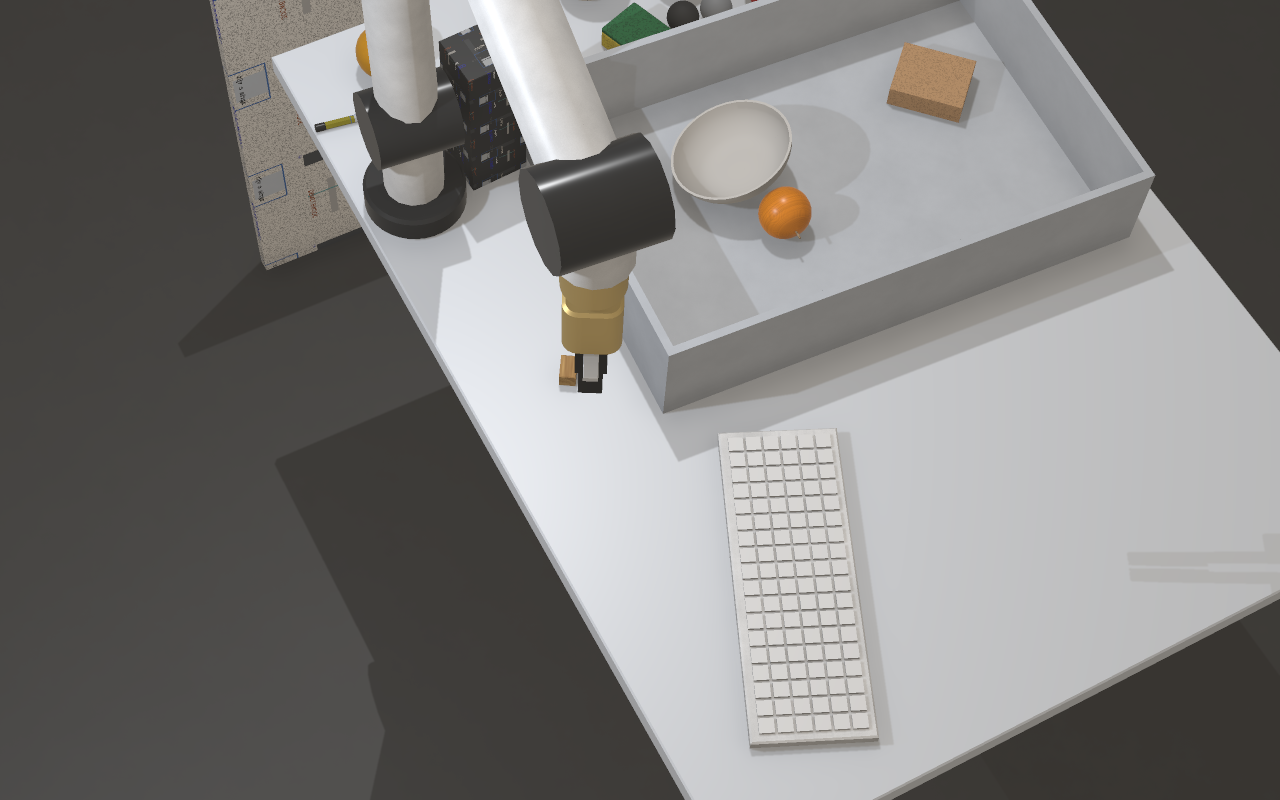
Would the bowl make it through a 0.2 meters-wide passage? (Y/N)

Y

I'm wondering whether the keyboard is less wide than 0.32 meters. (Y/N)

Y

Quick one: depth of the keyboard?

Somewhere near 2.2 meters.

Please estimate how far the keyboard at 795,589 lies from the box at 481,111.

Roughly 0.6 meters.

